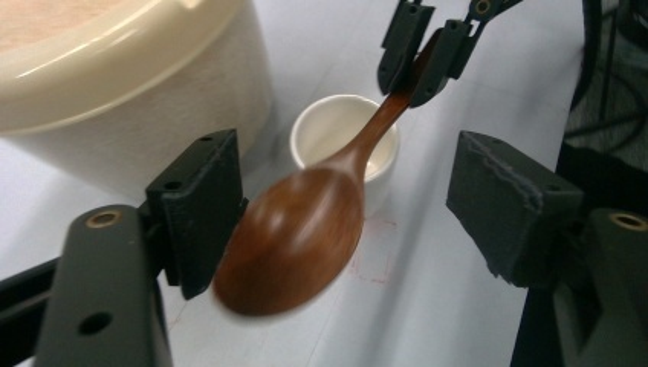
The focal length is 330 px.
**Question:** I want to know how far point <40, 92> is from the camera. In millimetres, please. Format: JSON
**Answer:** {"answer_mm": 124}

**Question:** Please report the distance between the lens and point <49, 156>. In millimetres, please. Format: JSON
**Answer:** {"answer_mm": 175}

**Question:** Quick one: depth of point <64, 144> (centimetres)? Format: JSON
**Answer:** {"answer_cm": 16.0}

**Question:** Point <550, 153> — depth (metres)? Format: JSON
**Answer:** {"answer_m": 0.251}

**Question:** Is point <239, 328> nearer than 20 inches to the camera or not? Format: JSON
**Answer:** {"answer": true}

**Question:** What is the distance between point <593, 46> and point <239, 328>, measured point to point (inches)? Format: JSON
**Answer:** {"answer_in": 14.7}

